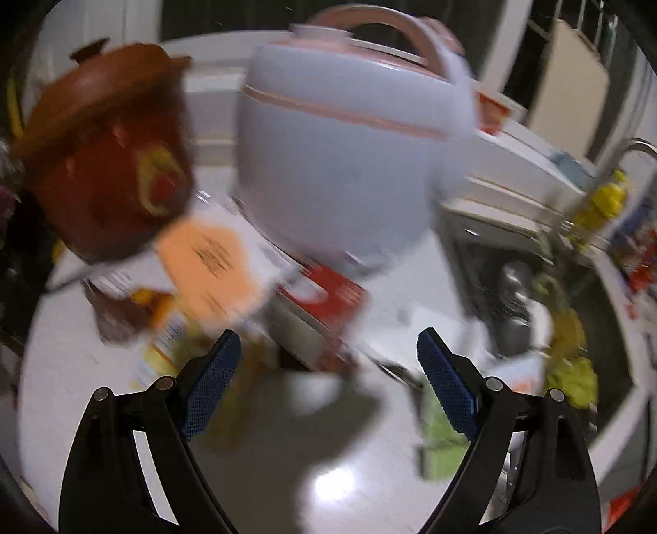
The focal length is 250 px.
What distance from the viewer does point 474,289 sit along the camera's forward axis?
28.8 centimetres

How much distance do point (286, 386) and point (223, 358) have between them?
0.117 meters

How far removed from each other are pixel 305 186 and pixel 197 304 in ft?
0.418

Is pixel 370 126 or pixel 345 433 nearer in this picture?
pixel 370 126

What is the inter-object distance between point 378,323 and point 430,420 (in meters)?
0.105

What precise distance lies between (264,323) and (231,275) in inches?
1.92

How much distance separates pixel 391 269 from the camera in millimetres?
287

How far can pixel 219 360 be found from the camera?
8.8cm

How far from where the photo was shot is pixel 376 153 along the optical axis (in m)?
0.154

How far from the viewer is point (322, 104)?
0.139 m

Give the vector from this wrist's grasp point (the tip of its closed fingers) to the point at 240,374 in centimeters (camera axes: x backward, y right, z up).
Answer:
(-4.2, -6.9, -4.6)

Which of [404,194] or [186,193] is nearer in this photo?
[404,194]

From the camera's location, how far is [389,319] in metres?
0.241

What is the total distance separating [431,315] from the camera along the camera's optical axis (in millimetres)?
250

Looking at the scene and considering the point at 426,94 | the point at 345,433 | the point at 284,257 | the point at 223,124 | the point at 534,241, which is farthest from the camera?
the point at 534,241

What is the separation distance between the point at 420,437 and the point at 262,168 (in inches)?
10.54

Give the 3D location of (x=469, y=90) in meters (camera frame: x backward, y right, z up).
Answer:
(-0.143, 0.112, 0.143)

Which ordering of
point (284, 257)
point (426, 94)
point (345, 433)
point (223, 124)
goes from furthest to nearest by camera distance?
point (223, 124)
point (284, 257)
point (345, 433)
point (426, 94)

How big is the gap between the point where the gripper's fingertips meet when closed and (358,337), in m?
0.101

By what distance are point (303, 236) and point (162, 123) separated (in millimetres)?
176

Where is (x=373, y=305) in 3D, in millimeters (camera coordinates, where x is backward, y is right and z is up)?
(-252, 43, -38)

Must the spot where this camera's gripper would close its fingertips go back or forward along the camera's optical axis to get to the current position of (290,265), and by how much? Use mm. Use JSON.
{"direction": "forward", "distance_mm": 83}

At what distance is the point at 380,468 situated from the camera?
6.13 inches

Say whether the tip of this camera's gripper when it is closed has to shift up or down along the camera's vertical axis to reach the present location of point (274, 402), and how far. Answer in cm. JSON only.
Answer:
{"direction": "down", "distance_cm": 7.4}

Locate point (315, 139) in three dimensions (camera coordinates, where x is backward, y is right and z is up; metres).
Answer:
(-0.156, -0.010, 0.087)

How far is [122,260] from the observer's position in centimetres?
22.8

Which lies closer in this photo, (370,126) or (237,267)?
(370,126)
